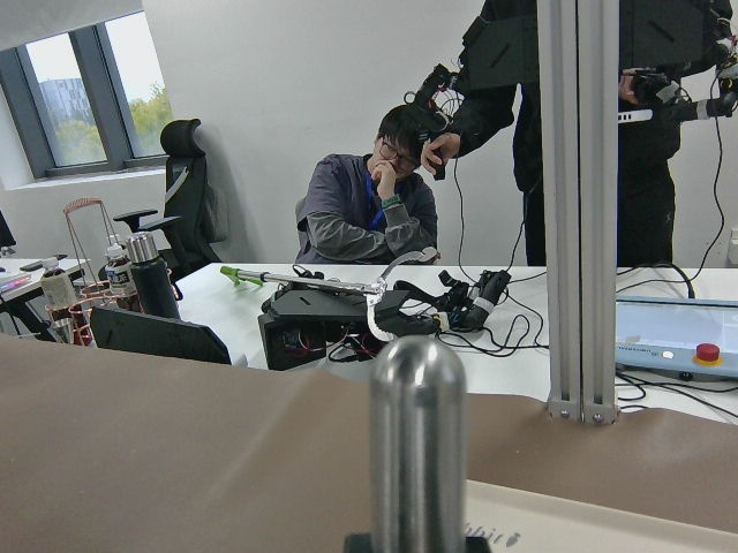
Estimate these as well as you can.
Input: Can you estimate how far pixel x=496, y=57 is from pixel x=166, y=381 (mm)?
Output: 857
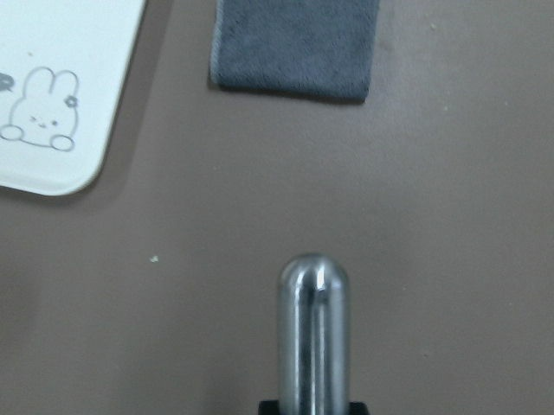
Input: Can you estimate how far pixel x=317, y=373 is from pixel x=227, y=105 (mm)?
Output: 221
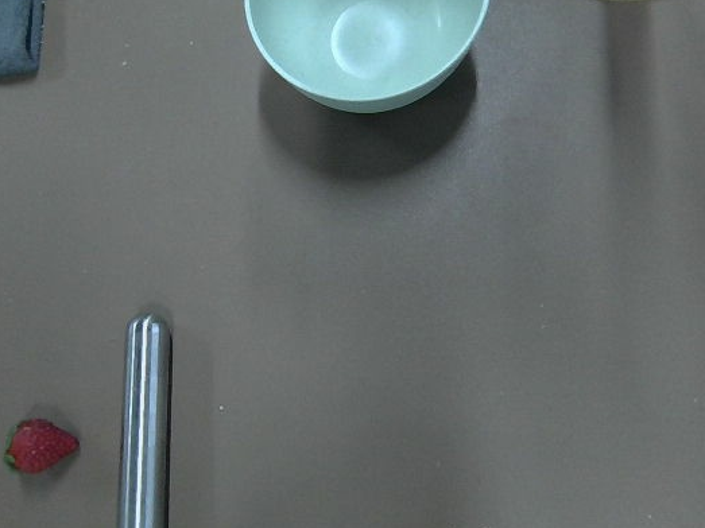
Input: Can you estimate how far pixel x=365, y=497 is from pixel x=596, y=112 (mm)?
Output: 259
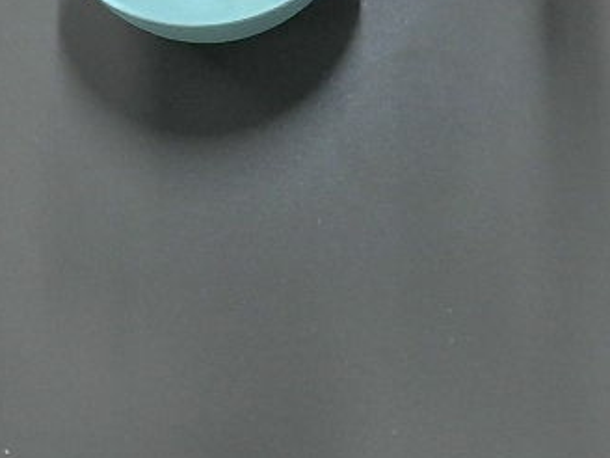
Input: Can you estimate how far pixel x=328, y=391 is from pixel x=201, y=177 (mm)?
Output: 106
